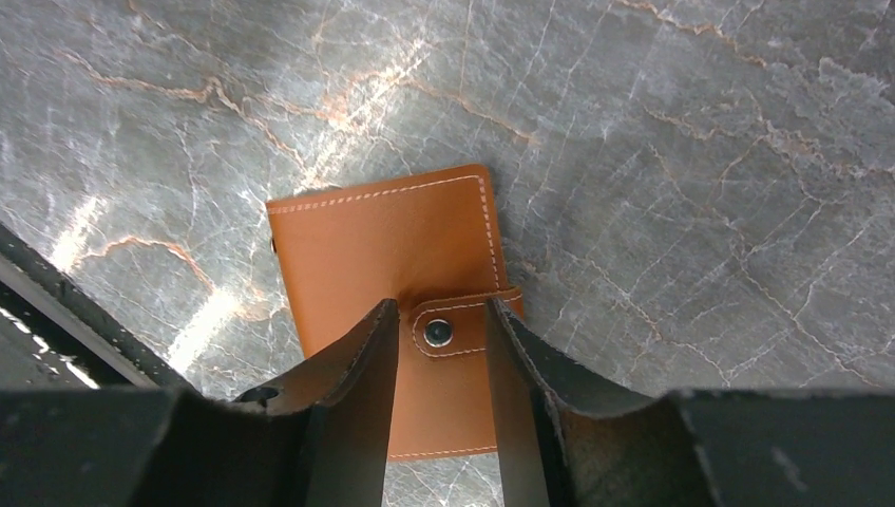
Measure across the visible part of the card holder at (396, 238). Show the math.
Physical span ≈ 10.1 cm
Edges: (381, 181), (433, 456)
Apparent span = sqrt((433 - 381)^2 + (456 - 181)^2) = 280 px
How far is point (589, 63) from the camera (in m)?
0.142
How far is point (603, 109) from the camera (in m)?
0.144
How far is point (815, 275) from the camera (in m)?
0.148
